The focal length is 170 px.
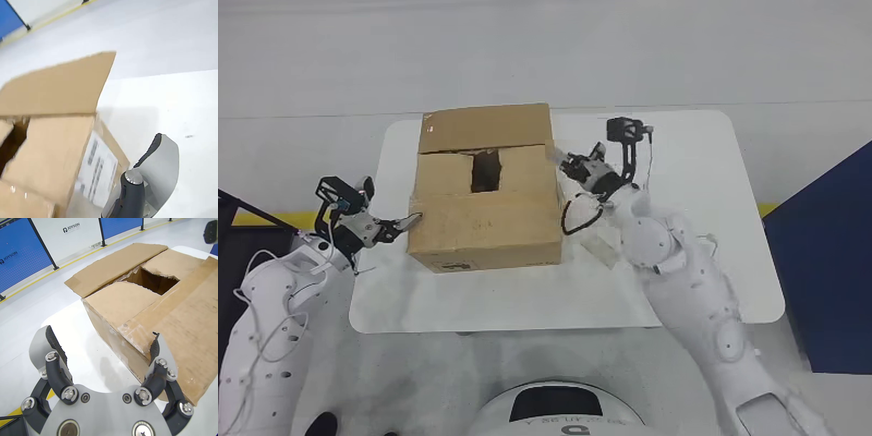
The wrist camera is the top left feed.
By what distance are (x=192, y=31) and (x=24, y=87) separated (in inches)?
59.19

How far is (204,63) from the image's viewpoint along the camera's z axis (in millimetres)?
1300

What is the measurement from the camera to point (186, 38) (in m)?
1.493

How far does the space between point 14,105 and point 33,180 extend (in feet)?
0.568

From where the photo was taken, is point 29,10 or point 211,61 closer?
point 211,61

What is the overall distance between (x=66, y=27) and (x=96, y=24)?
2.064ft

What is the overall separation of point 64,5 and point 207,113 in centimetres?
328.1

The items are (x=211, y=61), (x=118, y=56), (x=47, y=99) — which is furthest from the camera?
(x=118, y=56)

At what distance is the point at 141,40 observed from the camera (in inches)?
66.54

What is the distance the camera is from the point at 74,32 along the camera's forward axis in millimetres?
2398

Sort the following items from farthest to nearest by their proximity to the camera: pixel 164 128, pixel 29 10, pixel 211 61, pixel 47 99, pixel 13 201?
pixel 29 10 > pixel 211 61 > pixel 164 128 > pixel 47 99 > pixel 13 201

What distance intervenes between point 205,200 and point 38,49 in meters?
2.874

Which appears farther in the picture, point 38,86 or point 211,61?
point 211,61

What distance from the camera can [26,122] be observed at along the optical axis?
281 millimetres

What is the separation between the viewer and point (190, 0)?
1.751m

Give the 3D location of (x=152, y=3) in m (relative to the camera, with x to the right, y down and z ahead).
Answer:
(0.411, -1.043, 1.966)

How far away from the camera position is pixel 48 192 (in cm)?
17.7

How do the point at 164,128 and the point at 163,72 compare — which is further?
the point at 163,72

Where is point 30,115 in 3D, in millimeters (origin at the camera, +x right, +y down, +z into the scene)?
(-130, 9, 267)

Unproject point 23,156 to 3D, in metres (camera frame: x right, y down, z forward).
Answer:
(-0.123, 0.068, 0.224)

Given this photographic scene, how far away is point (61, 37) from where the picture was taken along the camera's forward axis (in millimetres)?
2478

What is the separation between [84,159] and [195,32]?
1.571 metres

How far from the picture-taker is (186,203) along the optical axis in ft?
0.893
